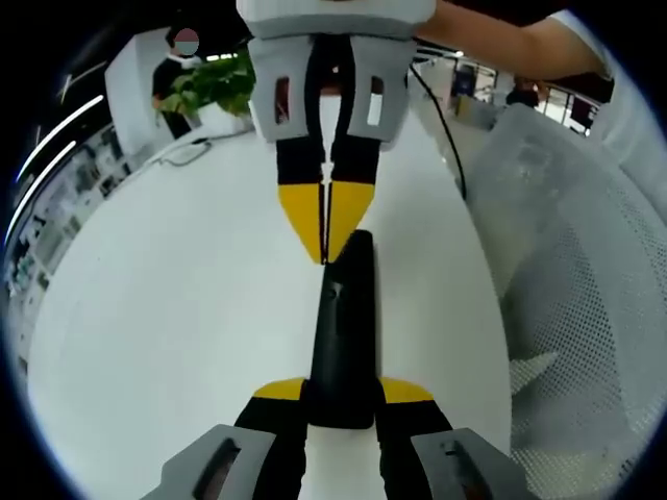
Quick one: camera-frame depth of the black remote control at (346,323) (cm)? Close to 13.6 cm.
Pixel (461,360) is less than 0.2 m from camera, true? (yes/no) Yes
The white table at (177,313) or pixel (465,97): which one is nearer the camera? The nearer one is the white table at (177,313).
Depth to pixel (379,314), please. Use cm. Around 15.4 cm.
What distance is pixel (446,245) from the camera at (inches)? Depth: 7.6 in.
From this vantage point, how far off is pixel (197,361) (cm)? Close to 13.0 cm.
